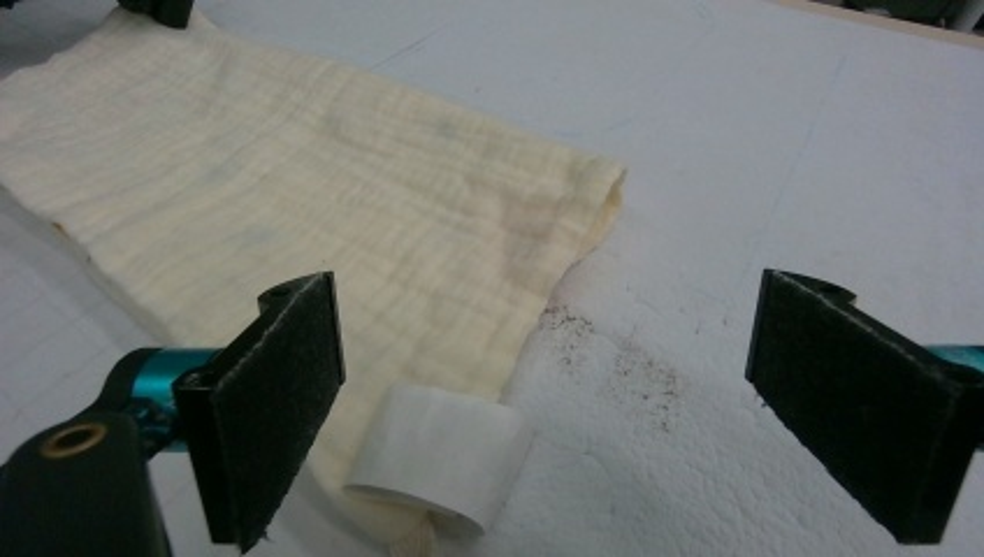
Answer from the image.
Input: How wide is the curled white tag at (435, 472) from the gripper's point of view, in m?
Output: 0.038 metres
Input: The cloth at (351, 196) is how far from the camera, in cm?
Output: 19.5 centimetres
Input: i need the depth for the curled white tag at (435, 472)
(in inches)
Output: 4.6 inches
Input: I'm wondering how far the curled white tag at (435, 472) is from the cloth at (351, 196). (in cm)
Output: 11.7 centimetres
